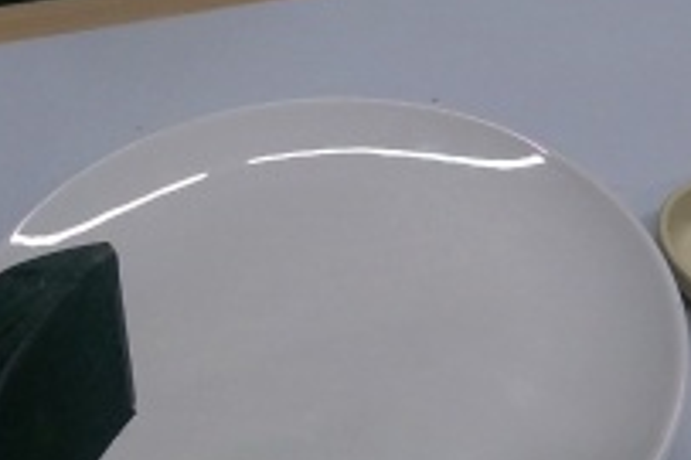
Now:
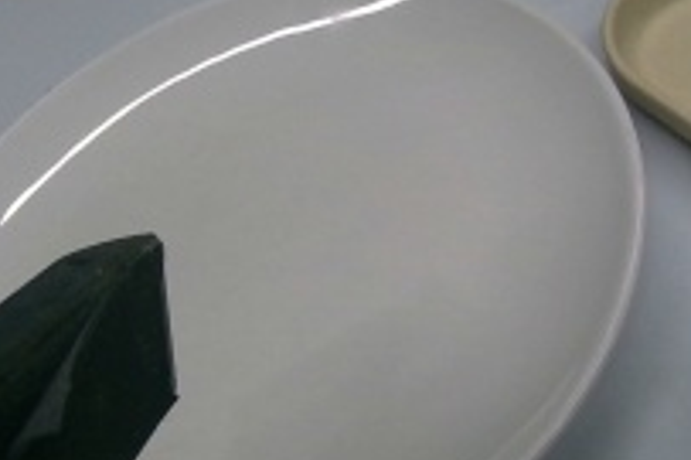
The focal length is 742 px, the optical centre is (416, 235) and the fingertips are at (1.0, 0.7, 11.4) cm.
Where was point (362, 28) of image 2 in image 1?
[436, 165]
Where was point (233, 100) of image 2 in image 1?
[304, 193]
